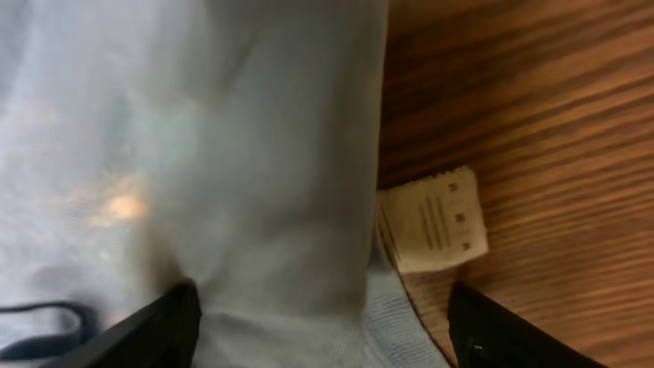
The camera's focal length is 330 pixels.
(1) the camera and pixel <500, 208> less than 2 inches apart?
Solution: Nope.
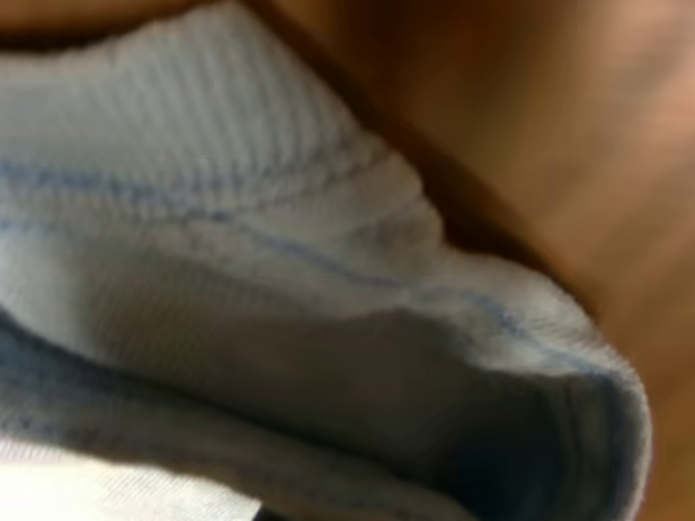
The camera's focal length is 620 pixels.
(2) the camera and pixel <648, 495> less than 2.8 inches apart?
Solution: Nope.
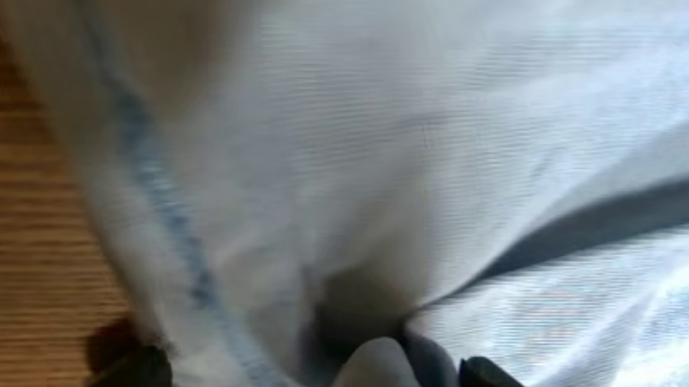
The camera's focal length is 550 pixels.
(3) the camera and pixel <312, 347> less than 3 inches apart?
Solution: Nope.
